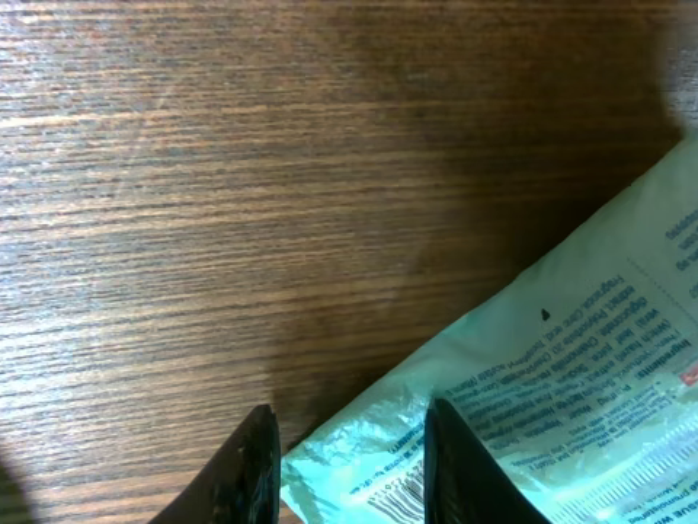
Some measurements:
The camera sees the point at (617, 50) at a depth of 8.4 cm.
Relative to the camera, the point at (298, 99) sits at a depth of 7.7 cm.
The camera sees the point at (627, 28) at a depth of 8.2 cm.
